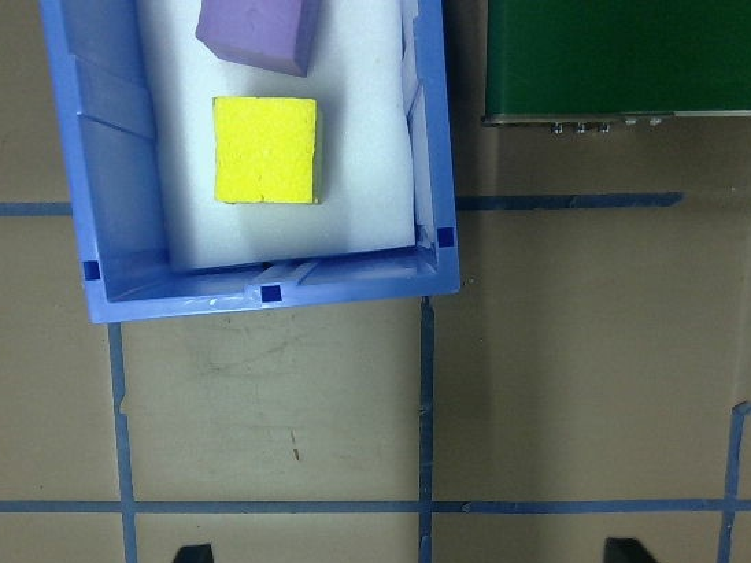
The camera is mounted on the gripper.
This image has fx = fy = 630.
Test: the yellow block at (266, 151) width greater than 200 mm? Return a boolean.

false

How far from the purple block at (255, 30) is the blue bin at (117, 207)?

138 mm

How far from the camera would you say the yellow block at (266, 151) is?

394 mm

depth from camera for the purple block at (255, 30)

391 mm

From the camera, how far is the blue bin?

382 mm

